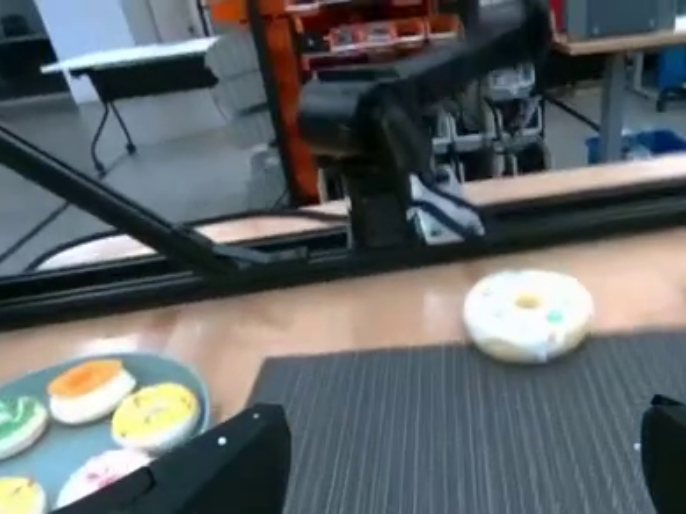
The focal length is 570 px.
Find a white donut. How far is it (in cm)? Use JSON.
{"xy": [526, 307], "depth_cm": 35.9}
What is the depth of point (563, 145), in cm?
313.5
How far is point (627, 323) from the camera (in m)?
0.374
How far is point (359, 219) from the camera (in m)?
0.470
